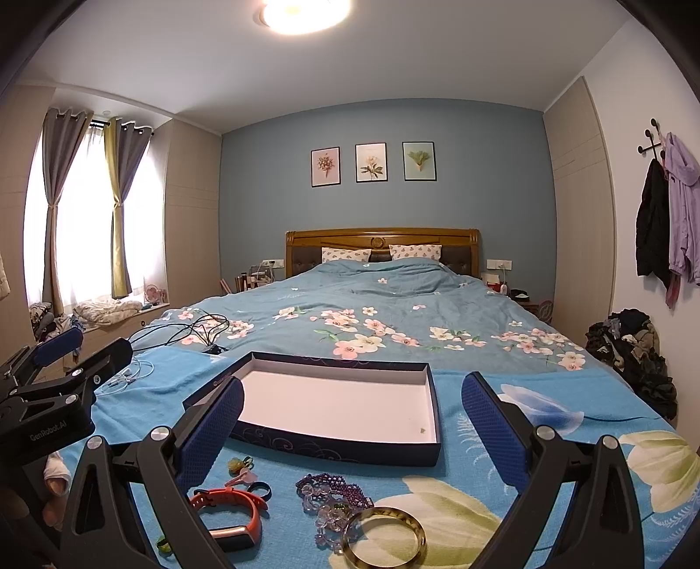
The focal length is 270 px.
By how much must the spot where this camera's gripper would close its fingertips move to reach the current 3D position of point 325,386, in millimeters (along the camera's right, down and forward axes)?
(-40, 87, 259)

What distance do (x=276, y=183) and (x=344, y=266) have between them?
1259 millimetres

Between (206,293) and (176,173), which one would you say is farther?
(206,293)

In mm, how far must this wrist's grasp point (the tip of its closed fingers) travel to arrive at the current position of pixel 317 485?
148

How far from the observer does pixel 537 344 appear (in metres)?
0.707

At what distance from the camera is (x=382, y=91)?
1.936 metres

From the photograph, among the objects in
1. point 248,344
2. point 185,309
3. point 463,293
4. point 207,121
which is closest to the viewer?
point 248,344

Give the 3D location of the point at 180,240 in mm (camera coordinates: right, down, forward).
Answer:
(-1696, -620, 2237)

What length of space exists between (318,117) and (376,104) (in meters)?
0.610

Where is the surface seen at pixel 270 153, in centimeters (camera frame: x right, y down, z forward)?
(-87.0, -160.3, 246.6)

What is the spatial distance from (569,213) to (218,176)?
3.652 metres

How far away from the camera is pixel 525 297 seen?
6.694 feet

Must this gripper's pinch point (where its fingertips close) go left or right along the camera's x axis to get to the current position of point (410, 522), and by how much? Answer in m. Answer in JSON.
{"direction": "right", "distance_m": 0.045}

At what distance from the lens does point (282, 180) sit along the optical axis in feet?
8.206

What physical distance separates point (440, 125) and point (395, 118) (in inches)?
17.18

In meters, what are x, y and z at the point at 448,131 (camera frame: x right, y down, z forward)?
(0.905, -1.610, 2.023)

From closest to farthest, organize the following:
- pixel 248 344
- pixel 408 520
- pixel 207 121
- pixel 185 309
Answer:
1. pixel 408 520
2. pixel 248 344
3. pixel 185 309
4. pixel 207 121

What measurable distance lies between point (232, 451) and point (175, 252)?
8.526 feet

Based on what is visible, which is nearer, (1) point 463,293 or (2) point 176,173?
(1) point 463,293

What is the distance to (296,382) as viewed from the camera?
399 mm

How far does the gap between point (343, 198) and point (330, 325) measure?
1.924 metres

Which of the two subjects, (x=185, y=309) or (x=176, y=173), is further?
(x=176, y=173)

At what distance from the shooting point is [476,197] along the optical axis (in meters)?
2.104

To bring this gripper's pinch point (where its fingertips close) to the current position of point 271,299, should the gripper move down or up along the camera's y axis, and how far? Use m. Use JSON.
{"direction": "up", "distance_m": 0.055}

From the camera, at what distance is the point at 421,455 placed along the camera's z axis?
8.58 inches

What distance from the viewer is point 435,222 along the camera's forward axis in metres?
2.250

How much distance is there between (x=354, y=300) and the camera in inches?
45.87
